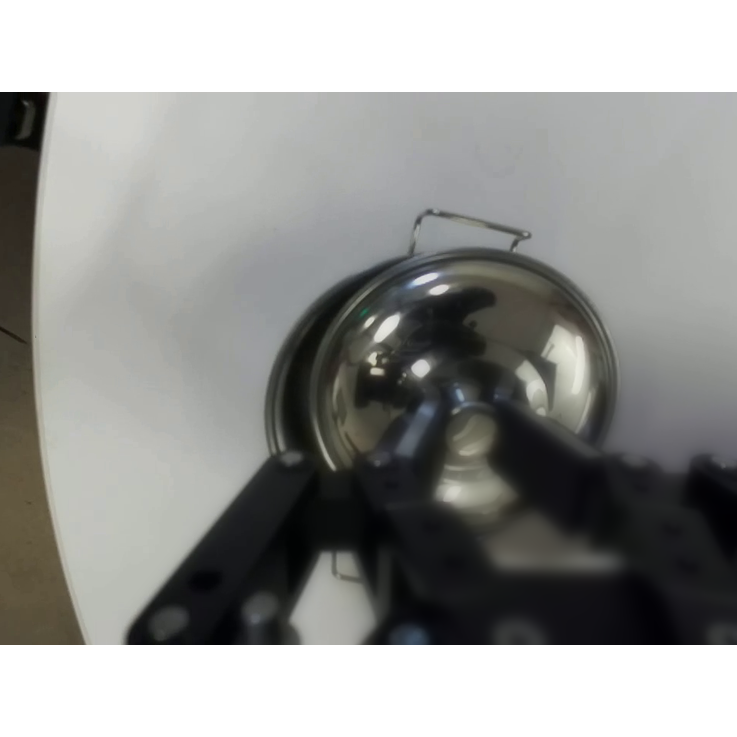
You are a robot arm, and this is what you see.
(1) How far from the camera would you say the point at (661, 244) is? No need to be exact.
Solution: 8 inches
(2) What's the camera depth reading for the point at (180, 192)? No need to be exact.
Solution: 8 inches
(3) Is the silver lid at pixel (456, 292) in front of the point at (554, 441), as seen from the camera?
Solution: no
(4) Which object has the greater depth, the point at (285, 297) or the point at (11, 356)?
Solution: the point at (11, 356)
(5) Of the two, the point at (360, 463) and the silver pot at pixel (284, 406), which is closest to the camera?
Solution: the point at (360, 463)
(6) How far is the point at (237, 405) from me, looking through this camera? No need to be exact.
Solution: 9 inches
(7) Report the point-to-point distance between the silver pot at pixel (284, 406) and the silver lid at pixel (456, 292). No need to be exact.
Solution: 3 inches
